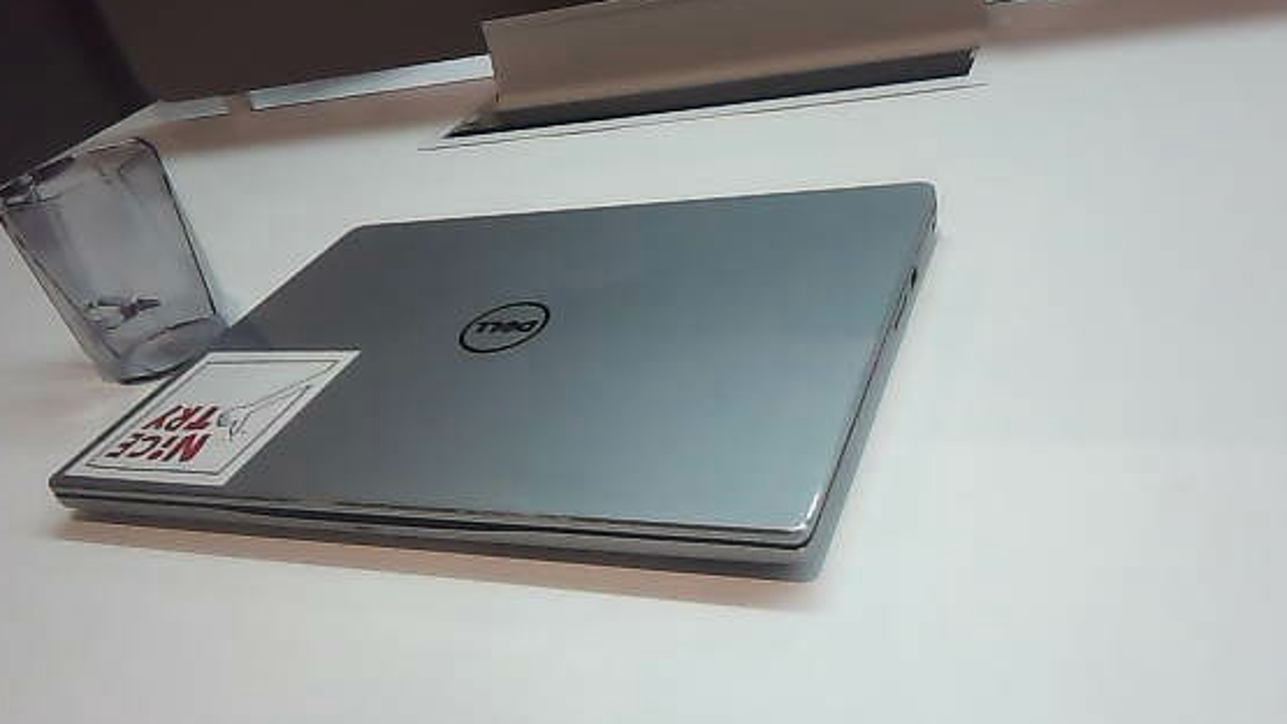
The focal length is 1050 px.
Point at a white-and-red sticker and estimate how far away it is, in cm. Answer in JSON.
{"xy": [209, 423], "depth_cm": 43.5}
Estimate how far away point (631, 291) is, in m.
0.439
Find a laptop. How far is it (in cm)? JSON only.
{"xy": [636, 384], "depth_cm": 37.9}
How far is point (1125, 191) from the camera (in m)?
0.448
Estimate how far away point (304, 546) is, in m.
0.379
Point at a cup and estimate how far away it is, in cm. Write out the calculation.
Position in the image: (96, 221)
Endpoints: (49, 296), (186, 228)
Size in pixels = sqrt((186 - 49)^2 + (296 - 228)^2) = 153 px
Actual size: about 7.1 cm
Distance = focal length * actual size / size in pixels = 1050 * 7.1 / 153 = 48.7 cm
